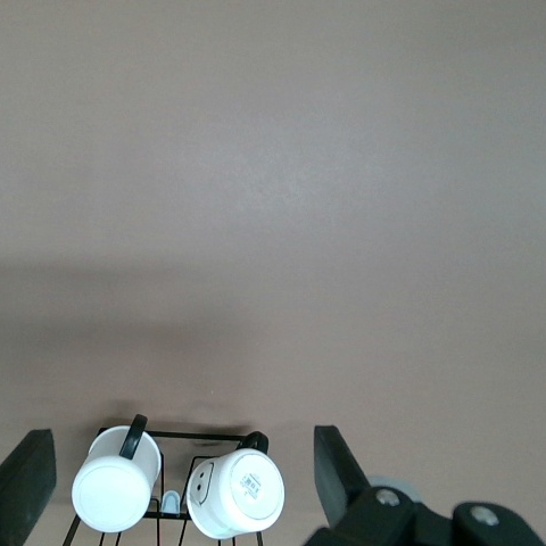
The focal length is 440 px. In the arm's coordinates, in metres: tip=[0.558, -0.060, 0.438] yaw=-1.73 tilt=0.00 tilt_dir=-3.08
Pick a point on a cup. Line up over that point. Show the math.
Cup: at (114, 482)
Going straight down, the gripper lands at: (203, 279)
Error right in the image ≈ -0.100 m
Error up in the image ≈ -0.210 m
Image right, in the arm's axes = (cos(yaw), sin(yaw)) = (cos(-1.73), sin(-1.73)) = (-0.159, -0.987)
Image up, in the arm's axes = (-sin(yaw), cos(yaw)) = (0.987, -0.159)
Move = error right × image right + error up × image up = -0.100 × (-0.159, -0.987) + (-0.210) × (0.987, -0.159) = (-0.191, 0.132) m
Goal = tip + move = (0.558, -0.060) + (-0.191, 0.132) = (0.367, 0.072) m
Length of the move = √((-0.191)² + 0.132²) = 0.232 m
Lined up before moving (within 0.02 m)? 0.232 ≥ 0.02, so no
